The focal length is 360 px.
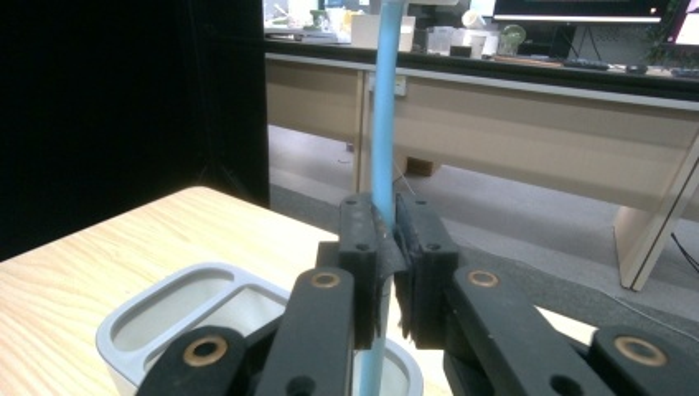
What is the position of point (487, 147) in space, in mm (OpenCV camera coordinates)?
(517, -187, 1339)

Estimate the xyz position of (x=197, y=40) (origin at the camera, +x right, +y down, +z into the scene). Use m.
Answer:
(-0.499, -0.517, 1.171)

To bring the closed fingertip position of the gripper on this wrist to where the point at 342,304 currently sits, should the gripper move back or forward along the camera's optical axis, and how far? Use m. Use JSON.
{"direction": "back", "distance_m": 0.050}

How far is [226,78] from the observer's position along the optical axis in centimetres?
124.9

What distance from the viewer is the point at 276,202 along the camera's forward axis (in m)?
1.81

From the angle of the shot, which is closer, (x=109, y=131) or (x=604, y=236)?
(x=109, y=131)

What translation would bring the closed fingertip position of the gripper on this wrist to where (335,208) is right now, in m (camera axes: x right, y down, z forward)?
(-0.075, 0.048, 1.658)

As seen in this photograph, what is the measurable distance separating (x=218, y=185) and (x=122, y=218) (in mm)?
975

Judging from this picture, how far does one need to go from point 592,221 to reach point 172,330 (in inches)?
79.21

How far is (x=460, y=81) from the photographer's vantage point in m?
1.28

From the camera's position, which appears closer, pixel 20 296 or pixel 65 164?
pixel 20 296

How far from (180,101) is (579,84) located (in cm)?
118.5

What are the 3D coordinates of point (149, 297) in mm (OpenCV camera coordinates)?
(-105, 53, 188)

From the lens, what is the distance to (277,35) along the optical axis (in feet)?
5.42

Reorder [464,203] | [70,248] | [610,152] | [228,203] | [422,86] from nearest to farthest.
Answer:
[70,248] → [228,203] → [610,152] → [422,86] → [464,203]

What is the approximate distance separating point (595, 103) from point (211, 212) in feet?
3.87

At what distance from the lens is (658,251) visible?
120.4 cm

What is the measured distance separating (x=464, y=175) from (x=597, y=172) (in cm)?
99.4

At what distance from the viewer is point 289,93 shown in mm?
1685

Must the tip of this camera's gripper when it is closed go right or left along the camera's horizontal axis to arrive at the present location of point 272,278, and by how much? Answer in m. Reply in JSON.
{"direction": "left", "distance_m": 0.088}

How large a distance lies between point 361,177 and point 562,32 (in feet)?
3.72

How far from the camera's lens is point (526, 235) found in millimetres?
1604

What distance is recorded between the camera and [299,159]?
232.4cm

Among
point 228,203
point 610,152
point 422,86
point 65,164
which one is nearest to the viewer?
point 228,203

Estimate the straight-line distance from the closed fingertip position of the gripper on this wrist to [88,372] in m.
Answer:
0.29

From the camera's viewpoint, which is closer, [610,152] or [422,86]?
[610,152]

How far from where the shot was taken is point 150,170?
1204mm
